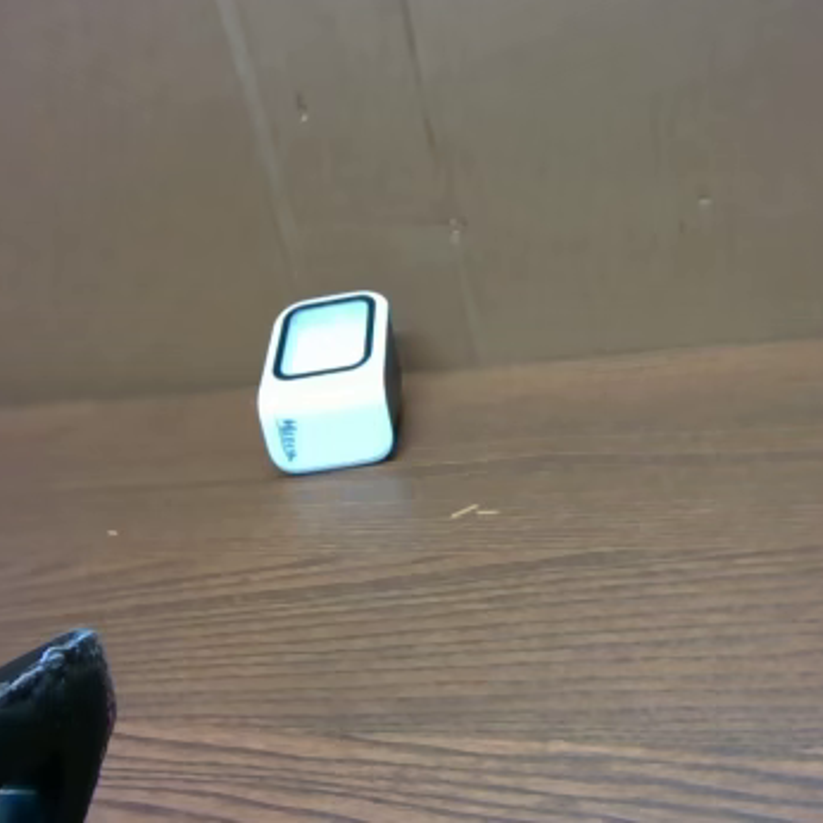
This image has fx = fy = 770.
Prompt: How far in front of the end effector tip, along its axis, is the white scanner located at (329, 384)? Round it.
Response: About 16 in

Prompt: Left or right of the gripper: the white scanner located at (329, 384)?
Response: Left

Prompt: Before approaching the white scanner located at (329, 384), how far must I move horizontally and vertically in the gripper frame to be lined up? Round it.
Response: Left by 4 in, then down by 6 in

